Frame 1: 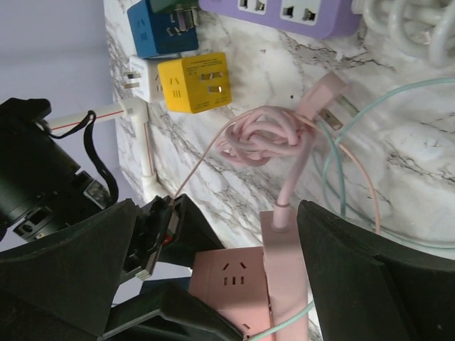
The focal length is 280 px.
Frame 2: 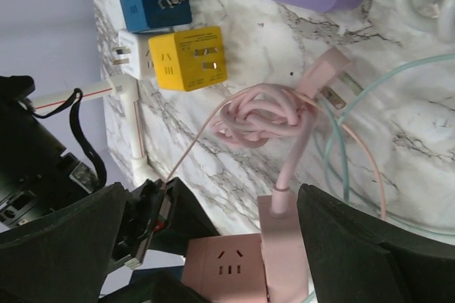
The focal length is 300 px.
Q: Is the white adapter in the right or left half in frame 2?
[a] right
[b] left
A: [b]
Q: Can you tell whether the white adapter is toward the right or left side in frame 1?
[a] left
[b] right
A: [a]
